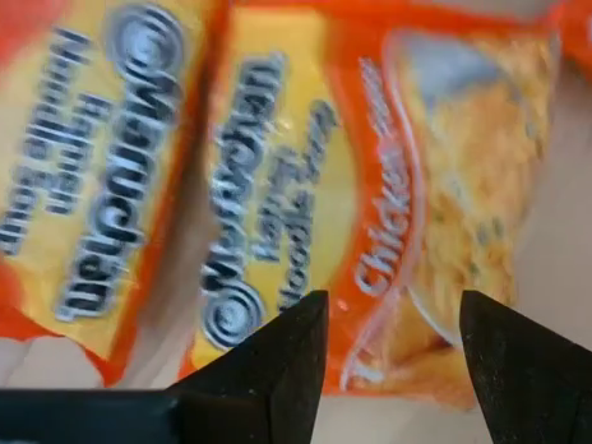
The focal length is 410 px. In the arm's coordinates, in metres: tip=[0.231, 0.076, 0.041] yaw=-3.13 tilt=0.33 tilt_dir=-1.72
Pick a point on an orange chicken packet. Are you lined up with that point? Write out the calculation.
Orange chicken packet: pixel (364, 203)
Spot straight below the gripper: (385, 296)
Error right in the picture ≈ -0.006 m
Error up in the picture ≈ 0.028 m
Picture right, in the arm's axes = (cos(yaw), sin(yaw)) = (cos(-3.13), sin(-3.13)) = (-1.000, -0.012)
Picture up, in the arm's axes = (-sin(yaw), cos(yaw)) = (0.012, -1.000)
Move = error right · picture right + error up · picture up = -0.006 · (-1.000, -0.012) + 0.028 · (0.012, -1.000) = (0.006, -0.028) m
New position = tip + move = (0.231, 0.076) + (0.006, -0.028) = (0.237, 0.048) m
Length of the move = √(0.006² + (-0.028)²) = 0.029 m
Lined up (within 0.02 m)? 0.029 ≥ 0.02, so no
